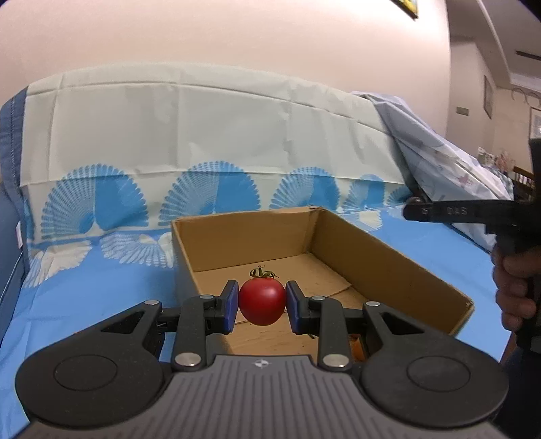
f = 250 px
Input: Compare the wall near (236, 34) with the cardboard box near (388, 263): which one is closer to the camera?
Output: the cardboard box
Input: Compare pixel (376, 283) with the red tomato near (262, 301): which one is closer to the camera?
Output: the red tomato near (262, 301)
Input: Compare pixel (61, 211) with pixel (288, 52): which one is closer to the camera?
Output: pixel (61, 211)
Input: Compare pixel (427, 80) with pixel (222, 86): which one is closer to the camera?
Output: pixel (222, 86)
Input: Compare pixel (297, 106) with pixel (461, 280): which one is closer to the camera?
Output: pixel (461, 280)
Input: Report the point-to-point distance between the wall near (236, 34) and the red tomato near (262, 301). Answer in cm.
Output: about 84.6 cm
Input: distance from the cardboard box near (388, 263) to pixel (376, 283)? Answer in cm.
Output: about 4.3 cm
